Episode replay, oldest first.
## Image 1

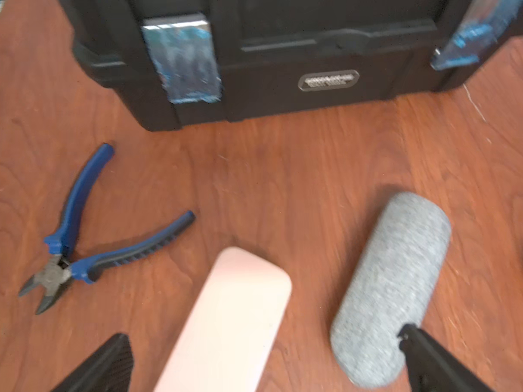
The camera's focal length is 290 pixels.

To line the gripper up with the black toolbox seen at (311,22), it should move 1.2 in right and 3.3 in up.
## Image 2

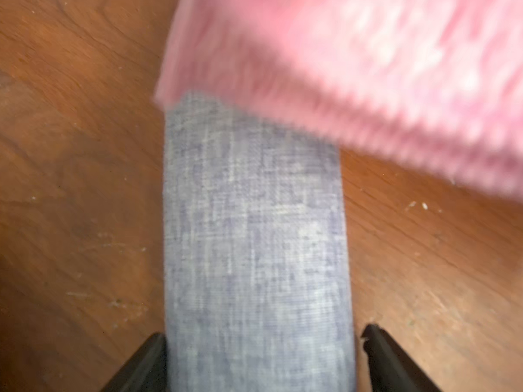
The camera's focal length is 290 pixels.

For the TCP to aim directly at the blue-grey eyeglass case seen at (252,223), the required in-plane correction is 0.2 in left and 1.5 in up.
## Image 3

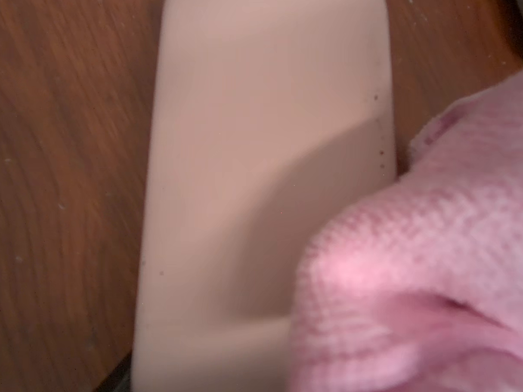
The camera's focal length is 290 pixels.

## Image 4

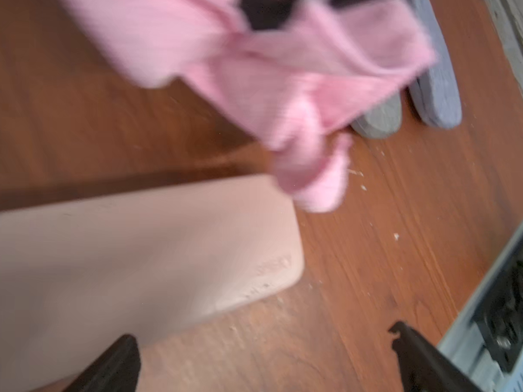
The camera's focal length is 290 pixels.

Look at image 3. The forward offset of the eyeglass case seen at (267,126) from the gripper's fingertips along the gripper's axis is 0.7 in.
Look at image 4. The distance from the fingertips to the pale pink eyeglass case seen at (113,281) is 3.4 in.
